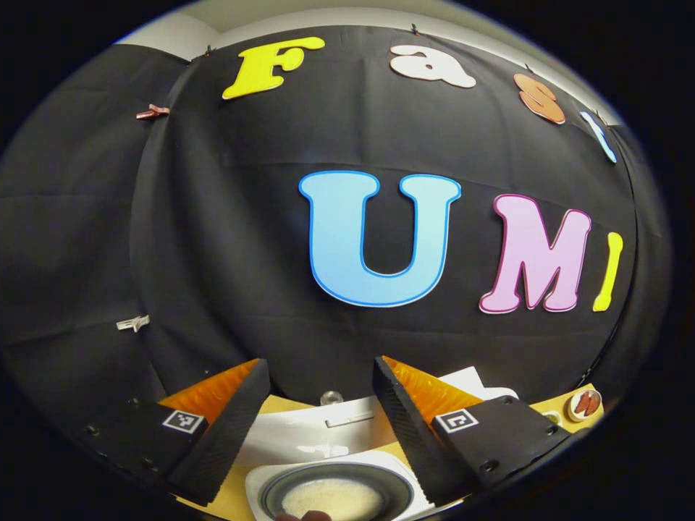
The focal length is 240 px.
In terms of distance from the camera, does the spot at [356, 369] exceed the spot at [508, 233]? Yes
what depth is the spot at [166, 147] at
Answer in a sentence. The depth of the spot at [166, 147] is 17.5 inches.
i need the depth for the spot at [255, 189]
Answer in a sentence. The spot at [255, 189] is at a depth of 18.1 inches.
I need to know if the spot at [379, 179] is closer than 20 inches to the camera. Yes
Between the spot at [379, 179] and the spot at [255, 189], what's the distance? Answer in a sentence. As the crow flies, the spot at [379, 179] to the spot at [255, 189] is 10.5 inches.
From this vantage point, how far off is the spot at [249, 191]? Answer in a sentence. The estimated depth of the spot at [249, 191] from the camera is 18.2 inches.
